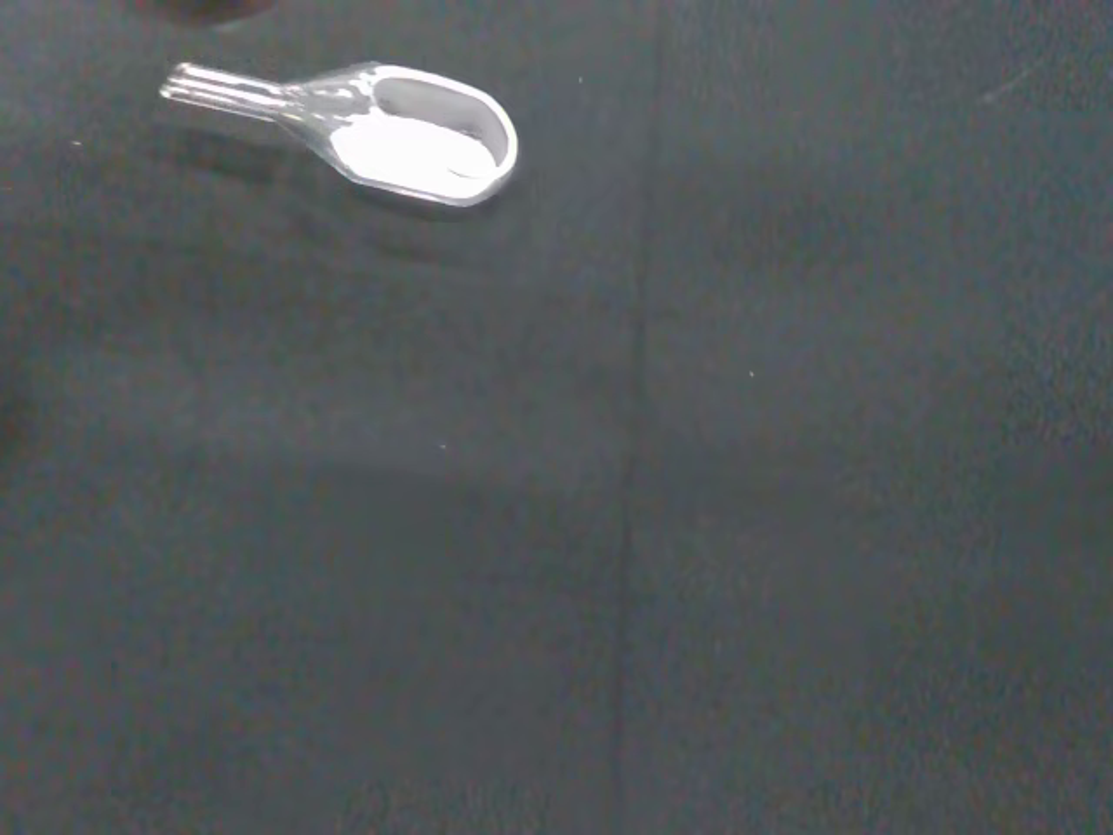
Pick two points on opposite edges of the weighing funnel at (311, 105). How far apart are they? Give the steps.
True span ≈ 11.1 cm
Edges: (173, 66), (515, 164)
Span in pixels = √((515 - 173)² + (164 - 66)²) = 356 px
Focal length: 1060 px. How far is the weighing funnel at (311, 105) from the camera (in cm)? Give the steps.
Depth = focal length · true span / span in pixels = 1060 · 11.1 / 356 = 33.1 cm
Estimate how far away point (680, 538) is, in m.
0.292
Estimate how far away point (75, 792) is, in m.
0.247
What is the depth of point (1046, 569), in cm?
30.2
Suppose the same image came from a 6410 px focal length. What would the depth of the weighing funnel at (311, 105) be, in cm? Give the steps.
Depth = focal length · true span / span in pixels = 6410 · 11.1 / 356 = 199.9 cm
